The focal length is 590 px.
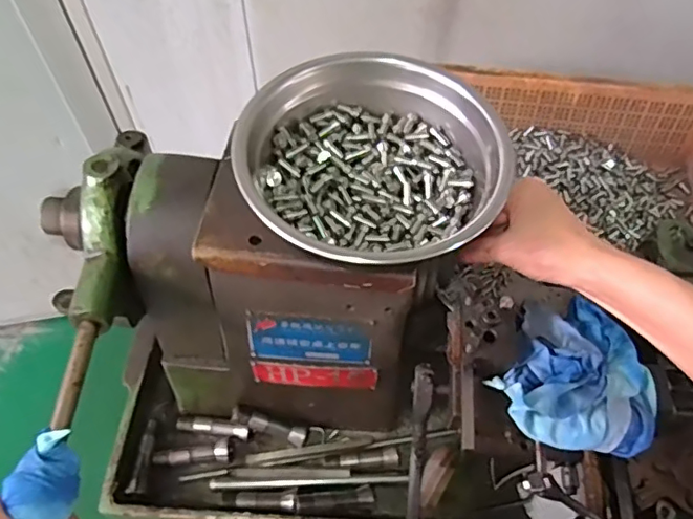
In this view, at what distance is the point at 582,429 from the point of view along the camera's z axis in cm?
38.9

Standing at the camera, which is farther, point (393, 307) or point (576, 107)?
point (576, 107)

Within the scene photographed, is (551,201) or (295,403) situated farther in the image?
(295,403)

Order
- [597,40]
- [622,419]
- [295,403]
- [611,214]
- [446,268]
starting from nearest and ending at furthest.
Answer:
[622,419]
[446,268]
[295,403]
[611,214]
[597,40]

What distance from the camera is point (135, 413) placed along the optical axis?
0.618 metres

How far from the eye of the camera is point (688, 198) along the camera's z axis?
0.747 metres

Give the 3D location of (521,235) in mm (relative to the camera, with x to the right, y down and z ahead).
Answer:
(123, -17, 410)

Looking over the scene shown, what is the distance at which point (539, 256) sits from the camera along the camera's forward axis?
0.401 meters

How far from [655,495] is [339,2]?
67.8 centimetres

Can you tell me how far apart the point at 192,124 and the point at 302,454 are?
0.603 m

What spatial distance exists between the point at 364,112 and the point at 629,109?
453mm

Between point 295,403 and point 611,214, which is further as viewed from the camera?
point 611,214

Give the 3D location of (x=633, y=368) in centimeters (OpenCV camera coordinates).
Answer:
(20.9, 7.9, 41.5)

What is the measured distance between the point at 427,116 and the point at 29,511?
35.2cm

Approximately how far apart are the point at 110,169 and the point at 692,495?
574 millimetres

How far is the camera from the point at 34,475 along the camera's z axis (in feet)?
1.137

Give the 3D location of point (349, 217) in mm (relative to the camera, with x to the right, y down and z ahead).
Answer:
(3, -28, 403)

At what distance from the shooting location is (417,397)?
0.505m

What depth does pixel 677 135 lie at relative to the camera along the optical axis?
0.741 meters

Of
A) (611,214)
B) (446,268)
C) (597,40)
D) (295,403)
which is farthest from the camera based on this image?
(597,40)

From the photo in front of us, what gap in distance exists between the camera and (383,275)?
0.392m

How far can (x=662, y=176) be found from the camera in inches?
30.05

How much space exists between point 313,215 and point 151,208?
0.403 ft
